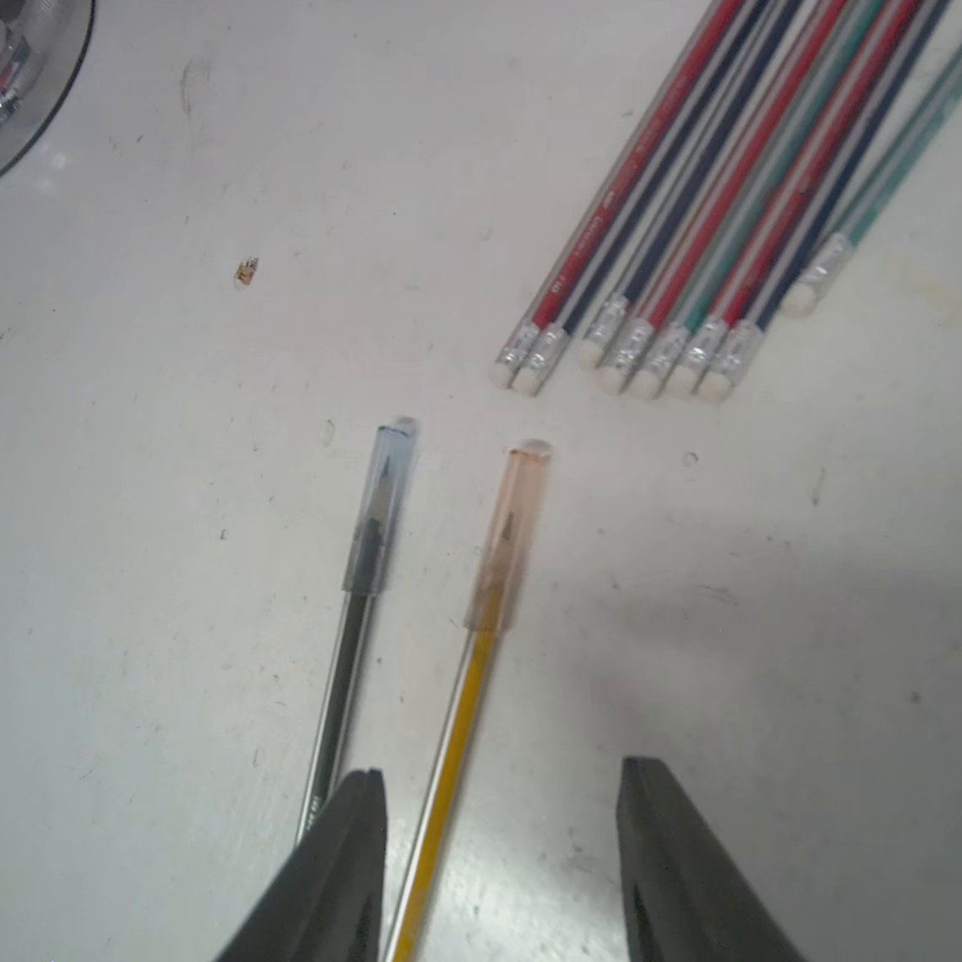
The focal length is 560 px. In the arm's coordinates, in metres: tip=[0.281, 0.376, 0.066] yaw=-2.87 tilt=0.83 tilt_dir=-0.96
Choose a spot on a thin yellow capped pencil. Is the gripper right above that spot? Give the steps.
Thin yellow capped pencil: pixel (466, 718)
Going straight down, the gripper lands at: (543, 760)
Gap right in the image ≈ -0.020 m
Gap up in the image ≈ 0.009 m
Image right, in the arm's axes = (cos(yaw), sin(yaw)) = (cos(-2.87), sin(-2.87)) = (-0.963, -0.268)
Image up, in the arm's axes = (-sin(yaw), cos(yaw)) = (0.268, -0.963)
Move = gap right × image right + gap up × image up = -0.020 × (-0.963, -0.268) + 0.009 × (0.268, -0.963) = (0.022, -0.003) m
Goal = tip + move = (0.281, 0.376) + (0.022, -0.003) = (0.303, 0.373) m
Distance to move = √(0.022² + (-0.003)²) = 0.022 m
Lined up (within 0.02 m)? 0.022 ≥ 0.02, so no
